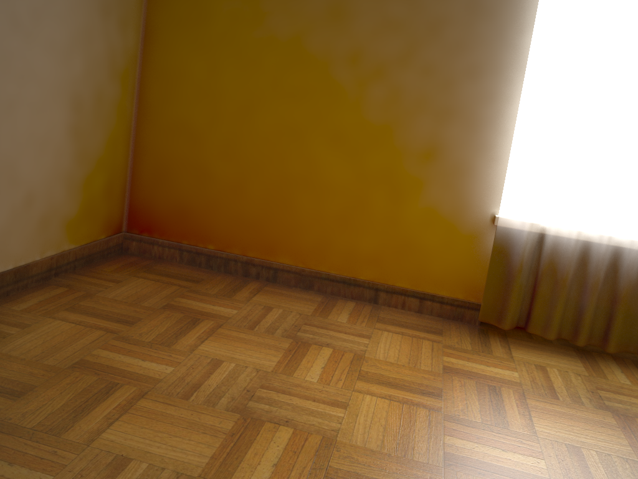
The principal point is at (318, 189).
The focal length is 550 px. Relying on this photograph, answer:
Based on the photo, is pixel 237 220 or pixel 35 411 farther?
pixel 237 220

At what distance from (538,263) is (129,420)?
162 centimetres

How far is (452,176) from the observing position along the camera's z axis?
229 centimetres

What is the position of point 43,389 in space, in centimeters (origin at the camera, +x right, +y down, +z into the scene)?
(-71, 51, 142)

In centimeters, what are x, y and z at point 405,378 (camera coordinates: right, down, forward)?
(28, 60, 176)

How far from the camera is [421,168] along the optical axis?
2317 mm

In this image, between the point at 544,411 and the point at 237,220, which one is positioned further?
the point at 237,220

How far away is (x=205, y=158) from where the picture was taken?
8.28 ft

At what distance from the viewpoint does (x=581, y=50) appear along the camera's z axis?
2.08 m

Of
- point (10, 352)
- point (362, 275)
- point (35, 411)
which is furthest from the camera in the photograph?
point (362, 275)

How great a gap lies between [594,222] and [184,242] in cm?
177

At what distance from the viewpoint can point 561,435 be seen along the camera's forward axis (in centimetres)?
155

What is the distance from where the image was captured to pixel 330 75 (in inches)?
92.8

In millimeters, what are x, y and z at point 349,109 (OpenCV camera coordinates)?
(129, -344, 2356)

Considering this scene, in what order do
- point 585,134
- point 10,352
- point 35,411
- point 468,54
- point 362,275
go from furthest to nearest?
point 362,275
point 468,54
point 585,134
point 10,352
point 35,411

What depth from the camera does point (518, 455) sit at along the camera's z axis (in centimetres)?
142

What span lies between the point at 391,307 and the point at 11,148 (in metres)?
1.60

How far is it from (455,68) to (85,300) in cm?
169

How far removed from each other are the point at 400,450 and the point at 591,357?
1.16m

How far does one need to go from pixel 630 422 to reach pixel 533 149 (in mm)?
984

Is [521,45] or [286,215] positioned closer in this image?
[521,45]

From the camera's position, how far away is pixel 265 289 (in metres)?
2.42

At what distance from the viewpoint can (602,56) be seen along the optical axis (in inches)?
80.4
